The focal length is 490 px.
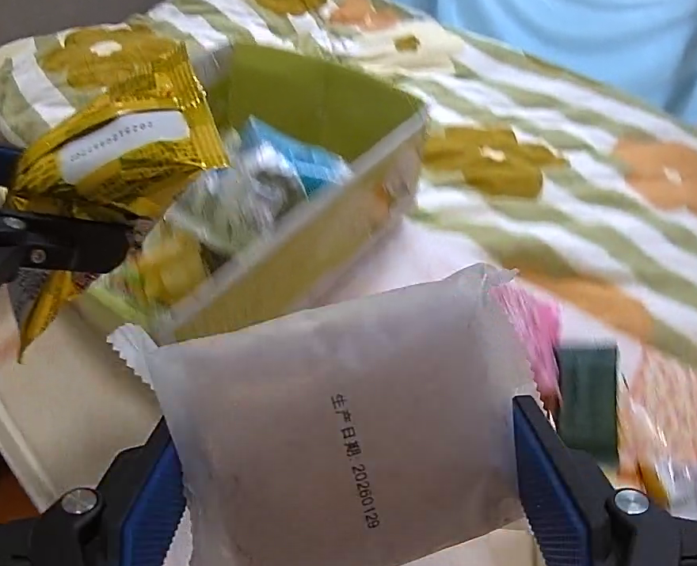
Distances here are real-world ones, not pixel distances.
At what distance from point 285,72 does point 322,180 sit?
16.7 centimetres

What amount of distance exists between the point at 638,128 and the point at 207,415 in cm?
90.1

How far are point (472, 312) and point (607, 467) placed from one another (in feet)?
0.587

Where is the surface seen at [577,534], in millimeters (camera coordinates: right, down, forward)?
(40, 45, 71)

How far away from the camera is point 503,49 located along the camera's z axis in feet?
2.931

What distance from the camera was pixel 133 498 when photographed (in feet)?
0.256

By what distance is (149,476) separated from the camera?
0.085m

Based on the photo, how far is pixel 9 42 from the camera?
2.495ft

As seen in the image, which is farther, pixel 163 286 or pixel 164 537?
pixel 163 286

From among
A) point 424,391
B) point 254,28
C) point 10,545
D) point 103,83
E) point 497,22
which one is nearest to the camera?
point 10,545

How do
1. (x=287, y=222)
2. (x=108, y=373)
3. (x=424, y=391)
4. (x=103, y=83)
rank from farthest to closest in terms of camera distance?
(x=103, y=83), (x=108, y=373), (x=287, y=222), (x=424, y=391)

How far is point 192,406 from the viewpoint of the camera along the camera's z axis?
0.337 feet

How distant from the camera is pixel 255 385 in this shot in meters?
0.105

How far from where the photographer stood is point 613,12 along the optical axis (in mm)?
905

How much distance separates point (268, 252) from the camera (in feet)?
0.772

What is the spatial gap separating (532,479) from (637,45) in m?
1.220

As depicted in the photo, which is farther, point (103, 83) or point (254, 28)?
point (254, 28)

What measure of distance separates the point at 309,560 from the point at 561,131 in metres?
0.801

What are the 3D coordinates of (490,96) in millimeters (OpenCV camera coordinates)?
(257, -336, 806)

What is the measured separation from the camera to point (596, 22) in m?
0.949

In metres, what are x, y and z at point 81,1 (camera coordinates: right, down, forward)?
(-0.611, -0.642, 0.848)

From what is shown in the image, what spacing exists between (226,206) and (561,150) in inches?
24.43

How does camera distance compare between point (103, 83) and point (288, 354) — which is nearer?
point (288, 354)
